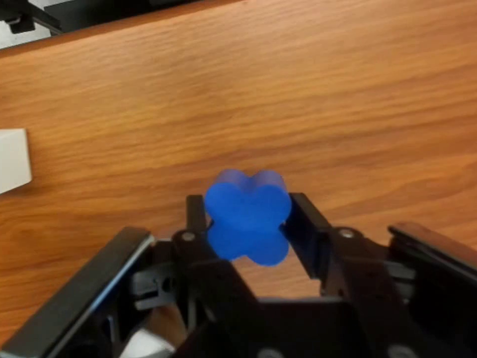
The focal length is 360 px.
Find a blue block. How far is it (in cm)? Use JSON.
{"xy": [249, 214], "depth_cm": 16.6}
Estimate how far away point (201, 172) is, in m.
0.254
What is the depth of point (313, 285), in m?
0.274
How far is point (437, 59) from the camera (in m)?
0.238
